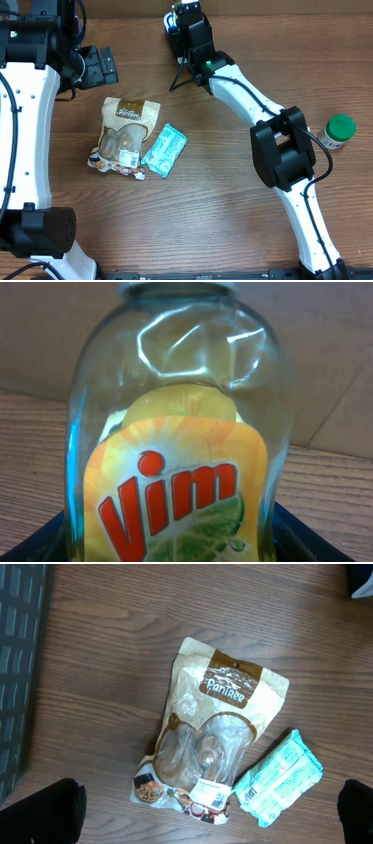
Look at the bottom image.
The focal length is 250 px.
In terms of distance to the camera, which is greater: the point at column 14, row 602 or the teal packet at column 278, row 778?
teal packet at column 278, row 778
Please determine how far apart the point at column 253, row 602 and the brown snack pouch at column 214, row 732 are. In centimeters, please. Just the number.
18.4
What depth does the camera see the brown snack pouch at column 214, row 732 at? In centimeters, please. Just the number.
33.1
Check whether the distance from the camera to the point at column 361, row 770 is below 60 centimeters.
Yep
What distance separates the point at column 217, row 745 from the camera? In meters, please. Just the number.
0.330
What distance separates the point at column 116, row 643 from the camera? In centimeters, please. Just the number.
34.2
